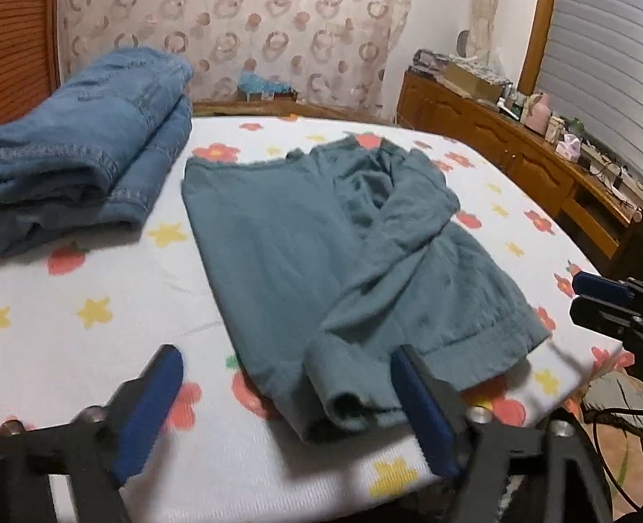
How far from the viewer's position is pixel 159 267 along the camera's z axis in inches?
7.62

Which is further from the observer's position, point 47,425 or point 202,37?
point 202,37

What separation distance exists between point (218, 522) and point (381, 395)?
0.297 feet

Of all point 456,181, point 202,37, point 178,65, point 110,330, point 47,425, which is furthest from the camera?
point 202,37

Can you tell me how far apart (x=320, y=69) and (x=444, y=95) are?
0.814 meters

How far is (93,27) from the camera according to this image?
45.95 inches

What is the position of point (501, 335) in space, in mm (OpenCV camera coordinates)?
(118, 46, 181)

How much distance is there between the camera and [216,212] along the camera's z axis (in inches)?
9.50

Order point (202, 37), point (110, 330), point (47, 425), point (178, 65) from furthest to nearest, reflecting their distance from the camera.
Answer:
point (202, 37) > point (178, 65) > point (110, 330) > point (47, 425)

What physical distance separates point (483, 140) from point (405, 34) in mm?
1006

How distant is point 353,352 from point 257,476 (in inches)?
2.91

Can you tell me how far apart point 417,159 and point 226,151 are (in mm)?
211

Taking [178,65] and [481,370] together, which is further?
[178,65]

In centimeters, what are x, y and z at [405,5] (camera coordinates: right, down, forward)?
(63.0, -173.4, 162.6)

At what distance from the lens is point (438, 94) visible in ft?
5.776

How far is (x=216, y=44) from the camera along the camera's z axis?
61.31 inches

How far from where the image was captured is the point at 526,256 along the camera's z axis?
0.303 m

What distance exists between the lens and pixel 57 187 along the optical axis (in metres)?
0.162

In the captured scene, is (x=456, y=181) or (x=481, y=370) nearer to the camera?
(x=481, y=370)

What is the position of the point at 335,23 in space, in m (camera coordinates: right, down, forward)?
(0.134, -1.517, 1.644)

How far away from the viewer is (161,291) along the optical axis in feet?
0.591

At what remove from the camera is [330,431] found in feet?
0.424

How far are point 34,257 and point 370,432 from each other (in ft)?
0.849
